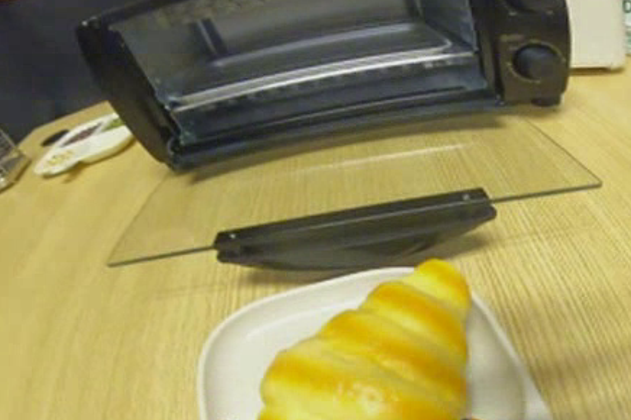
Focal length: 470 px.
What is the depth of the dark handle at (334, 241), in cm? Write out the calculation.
Actual span: about 14.8 cm
Opposite edges: (220, 262), (495, 213)
Apparent span = sqrt((495 - 220)^2 + (262 - 213)^2) = 279 px
Depth = focal length * actual span / apparent span = 470 * 14.8 / 279 = 24.9 cm
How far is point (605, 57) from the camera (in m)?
0.398
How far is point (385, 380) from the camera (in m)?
0.157
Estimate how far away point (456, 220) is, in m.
0.232
